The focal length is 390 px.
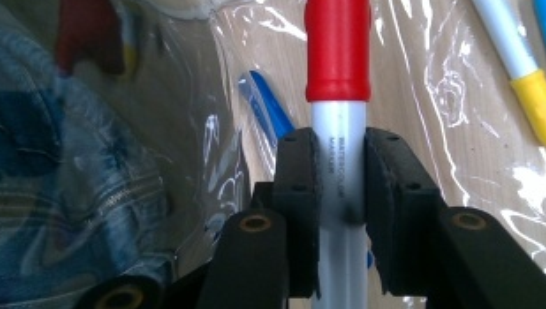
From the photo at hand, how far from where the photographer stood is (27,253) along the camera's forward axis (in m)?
0.229

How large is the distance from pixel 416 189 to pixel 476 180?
17.0cm

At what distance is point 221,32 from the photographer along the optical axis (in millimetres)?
233

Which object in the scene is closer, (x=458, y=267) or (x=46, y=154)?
(x=458, y=267)

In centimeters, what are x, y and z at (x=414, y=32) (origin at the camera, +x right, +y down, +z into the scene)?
(8.3, -7.1, 21.5)

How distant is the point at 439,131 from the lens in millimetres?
220

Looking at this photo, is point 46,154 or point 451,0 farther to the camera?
point 46,154

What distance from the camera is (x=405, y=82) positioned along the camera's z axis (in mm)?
219

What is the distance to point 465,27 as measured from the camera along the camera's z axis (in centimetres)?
20.9

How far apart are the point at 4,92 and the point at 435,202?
0.290m

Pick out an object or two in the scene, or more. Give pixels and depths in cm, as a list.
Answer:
- red-capped marker [338,27]: 10.7 cm
- yellow-capped white marker [509,36]: 19.5 cm

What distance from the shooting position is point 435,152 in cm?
22.2

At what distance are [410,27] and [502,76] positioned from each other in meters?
0.060

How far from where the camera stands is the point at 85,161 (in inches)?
11.02

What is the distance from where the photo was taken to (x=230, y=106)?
239mm

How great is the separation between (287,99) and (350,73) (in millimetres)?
124

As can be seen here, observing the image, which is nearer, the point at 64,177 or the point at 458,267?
the point at 458,267

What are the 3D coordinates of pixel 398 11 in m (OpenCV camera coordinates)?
(0.073, -0.084, 0.215)
